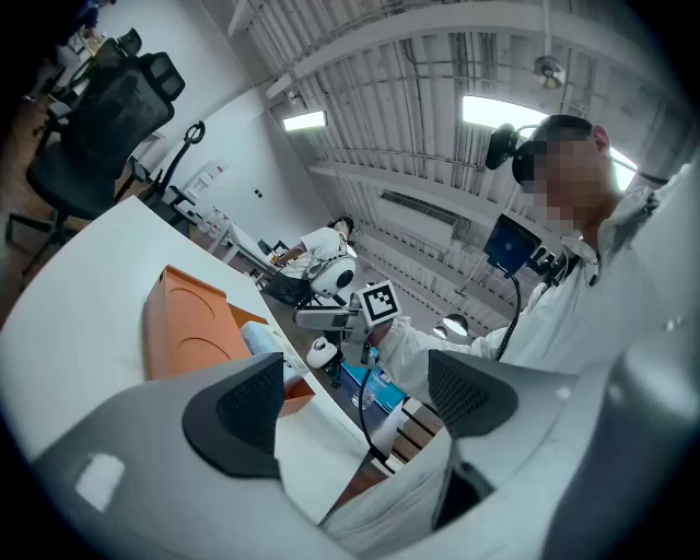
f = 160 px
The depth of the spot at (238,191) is 266 centimeters.
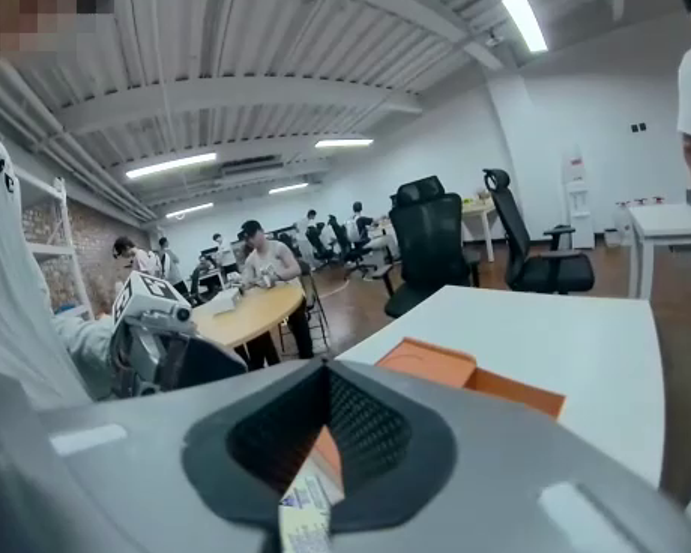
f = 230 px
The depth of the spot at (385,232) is 435 centimeters.
